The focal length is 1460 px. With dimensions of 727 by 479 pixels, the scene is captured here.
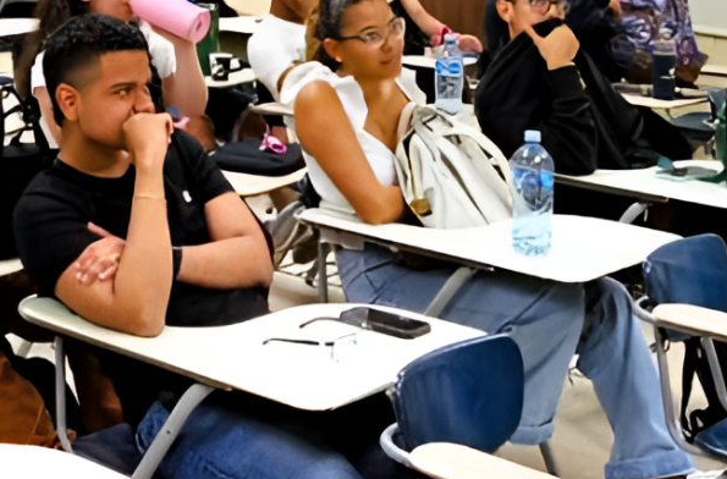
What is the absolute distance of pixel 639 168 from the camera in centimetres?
454

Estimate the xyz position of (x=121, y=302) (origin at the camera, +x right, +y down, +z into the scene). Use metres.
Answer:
(-0.43, 0.11, 2.61)

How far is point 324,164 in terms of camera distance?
3.58m

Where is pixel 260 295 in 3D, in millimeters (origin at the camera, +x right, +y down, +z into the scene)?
(-208, 112, 2977)

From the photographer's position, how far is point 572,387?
4.38m

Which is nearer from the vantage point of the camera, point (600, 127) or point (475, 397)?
point (475, 397)

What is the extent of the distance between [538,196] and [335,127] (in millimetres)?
614

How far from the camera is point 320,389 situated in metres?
2.41

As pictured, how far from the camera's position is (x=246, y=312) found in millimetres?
2931

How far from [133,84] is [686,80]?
372cm

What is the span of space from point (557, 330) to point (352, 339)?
31.3 inches

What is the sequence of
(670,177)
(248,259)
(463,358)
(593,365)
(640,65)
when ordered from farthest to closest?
(640,65), (670,177), (593,365), (248,259), (463,358)

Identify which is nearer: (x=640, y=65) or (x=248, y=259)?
(x=248, y=259)

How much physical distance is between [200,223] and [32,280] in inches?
15.2

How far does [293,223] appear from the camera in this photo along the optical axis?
4.96 metres

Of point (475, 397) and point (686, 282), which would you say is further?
point (686, 282)

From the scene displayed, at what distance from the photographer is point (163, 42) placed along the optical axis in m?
4.64

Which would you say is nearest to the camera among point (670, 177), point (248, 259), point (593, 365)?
point (248, 259)

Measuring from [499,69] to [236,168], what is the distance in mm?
903

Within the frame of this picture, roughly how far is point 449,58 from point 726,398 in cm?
276

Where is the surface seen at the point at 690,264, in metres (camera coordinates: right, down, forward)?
(0.68, 0.05, 3.05)

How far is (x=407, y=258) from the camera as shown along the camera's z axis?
360cm

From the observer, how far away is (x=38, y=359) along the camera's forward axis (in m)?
3.39
